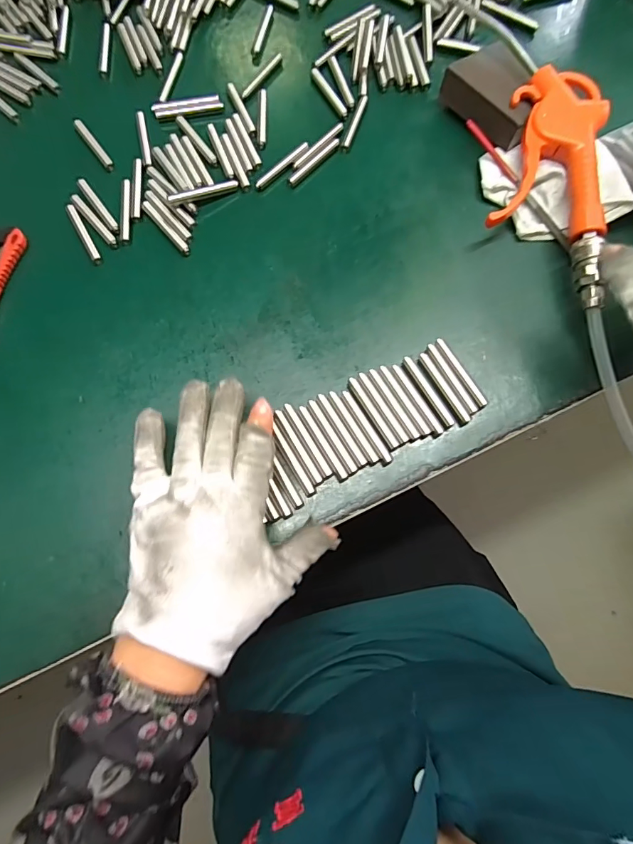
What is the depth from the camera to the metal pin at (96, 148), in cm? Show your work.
Edges: (74, 120), (112, 169)
Physical size across the line of sight ≈ 5.3 cm
Size in the image = √((112 − 74)² + (169 − 120)²) = 62 px
Focal length ≈ 440 px
Distance from the camera = focal length × physical size / size in the image = 440 × 5.3 / 62 = 37.6 cm
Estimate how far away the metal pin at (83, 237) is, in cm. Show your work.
Edges: (67, 204), (98, 263)
Physical size across the line of sight ≈ 5.3 cm
Size in the image = √((98 − 67)² + (263 − 204)²) = 67 px
Distance from the camera = focal length × physical size / size in the image = 440 × 5.3 / 67 = 34.8 cm
